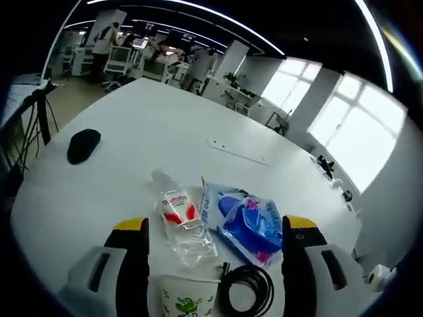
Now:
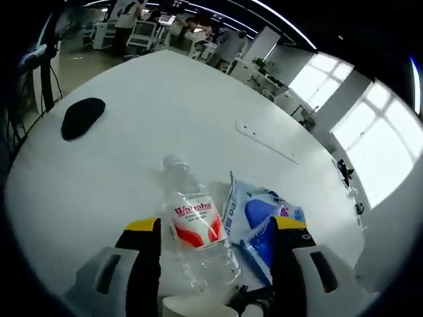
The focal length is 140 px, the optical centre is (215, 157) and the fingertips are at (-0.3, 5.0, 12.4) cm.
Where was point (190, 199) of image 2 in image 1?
[170, 193]
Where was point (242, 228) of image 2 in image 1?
[217, 218]
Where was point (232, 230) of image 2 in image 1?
[209, 220]
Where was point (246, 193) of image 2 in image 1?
[217, 192]
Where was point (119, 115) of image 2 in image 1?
[113, 141]
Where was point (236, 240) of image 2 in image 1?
[213, 227]
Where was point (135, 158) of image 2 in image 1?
[130, 174]
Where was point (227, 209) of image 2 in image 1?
[202, 204]
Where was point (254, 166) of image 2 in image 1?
[225, 172]
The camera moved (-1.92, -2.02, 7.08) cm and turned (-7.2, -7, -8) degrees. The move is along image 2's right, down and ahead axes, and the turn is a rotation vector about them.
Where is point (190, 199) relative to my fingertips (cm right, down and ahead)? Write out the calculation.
In image 1: (170, 193)
Lens distortion: small
With the camera's turn undone = (170, 193) rotated by (7.2, 7, 8) degrees = (186, 169)
Disparity in y = 169 - 199 = -30 px
Pixels from centre = 169 - 157 = 12 px
Depth = (focal length * move down - pixels from centre * move ahead) / disparity = (140 * (-2.02) - 12 * 7.08) / (-30) = (-282.8 - 84.96) / (-30) = -367.76 / (-30) = 12.3 cm
Right of the camera: about -2.4 cm
Down from the camera: about 3.9 cm
From the fingertips = (right, down, depth) - fingertips = (-2.4, 3.9, 12.3) - (-0.3, 5.0, 12.4) = (-2.1, -1.1, -0.1) cm
If I closed now, would that point be between the fingertips? maybe
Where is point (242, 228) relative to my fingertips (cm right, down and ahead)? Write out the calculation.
In image 1: (217, 218)
Lens distortion: too large to triangulate
Estimated depth: about 18.2 cm
Right of the camera: about 4.0 cm
Down from the camera: about 10.5 cm
From the fingertips = (right, down, depth) - fingertips = (4.0, 10.5, 18.2) - (-0.3, 5.0, 12.4) = (4.3, 5.5, 5.8) cm
If I closed now, would that point be between the fingertips? no
